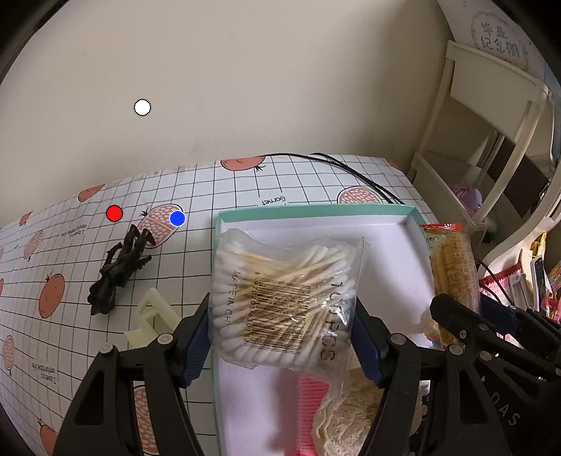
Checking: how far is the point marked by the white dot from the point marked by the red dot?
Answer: ~17.4 centimetres.
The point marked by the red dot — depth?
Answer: ~24.0 centimetres.
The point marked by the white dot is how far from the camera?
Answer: ~24.1 centimetres.
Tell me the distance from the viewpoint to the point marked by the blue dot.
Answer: ~23.7 centimetres.
